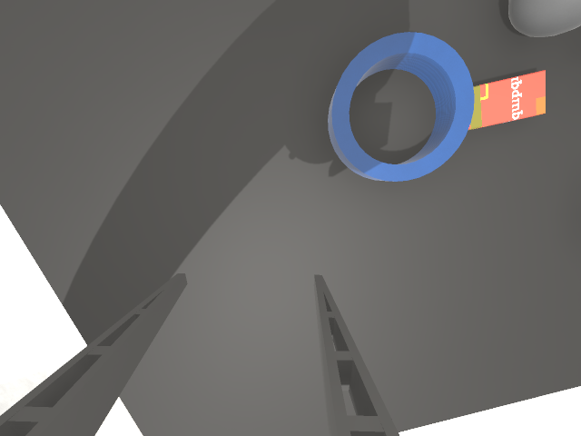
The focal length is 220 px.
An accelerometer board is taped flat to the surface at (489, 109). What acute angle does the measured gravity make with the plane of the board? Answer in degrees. 90°
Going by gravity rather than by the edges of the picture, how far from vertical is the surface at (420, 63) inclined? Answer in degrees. 0°
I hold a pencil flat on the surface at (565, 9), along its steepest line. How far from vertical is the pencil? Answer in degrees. 25°
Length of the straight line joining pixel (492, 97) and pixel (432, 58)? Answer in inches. 2.3 inches
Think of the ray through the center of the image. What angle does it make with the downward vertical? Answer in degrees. 11°
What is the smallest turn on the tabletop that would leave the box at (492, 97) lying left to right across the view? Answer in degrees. 12°
